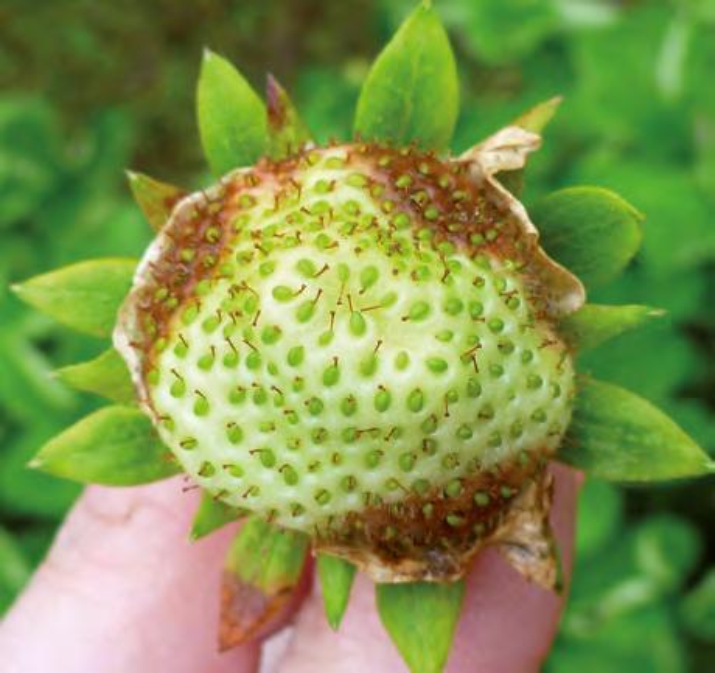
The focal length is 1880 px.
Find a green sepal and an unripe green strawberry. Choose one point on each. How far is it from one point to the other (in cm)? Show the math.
Green sepal: pixel (108, 449), depth ≈ 11.4 cm
Unripe green strawberry: pixel (355, 350), depth ≈ 10.6 cm
Offset across the image ≈ 1.6 cm
Depth offset = 11.4 - 10.6 = 0.8 cm
Straight-line distance = √(offset across the image² + depth offset²) = √(1.6² + 0.8²) = 1.8 cm
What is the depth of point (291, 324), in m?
0.106
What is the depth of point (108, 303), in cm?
11.4
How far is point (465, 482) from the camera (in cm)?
11.0
